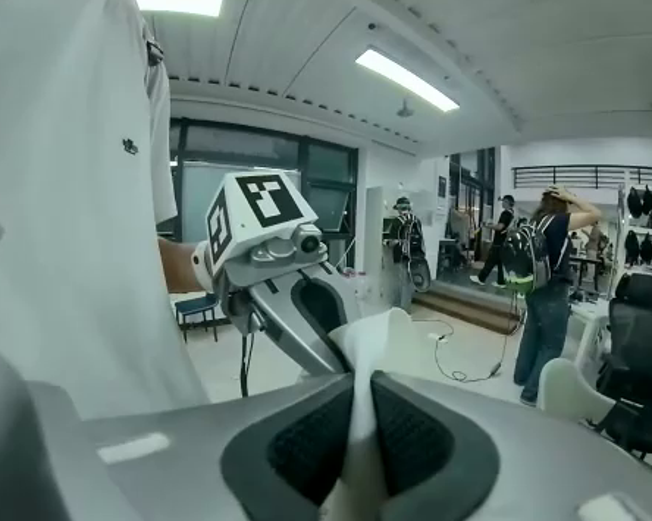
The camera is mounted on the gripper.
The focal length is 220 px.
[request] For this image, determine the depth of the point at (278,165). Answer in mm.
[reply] Roughly 3211 mm.
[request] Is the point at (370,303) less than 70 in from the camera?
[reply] Nope
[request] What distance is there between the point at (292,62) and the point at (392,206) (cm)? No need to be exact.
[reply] Looks like 229 cm.
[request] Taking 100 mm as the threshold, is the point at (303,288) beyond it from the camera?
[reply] Yep
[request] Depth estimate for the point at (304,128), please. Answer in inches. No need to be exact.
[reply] Close to 120 in.
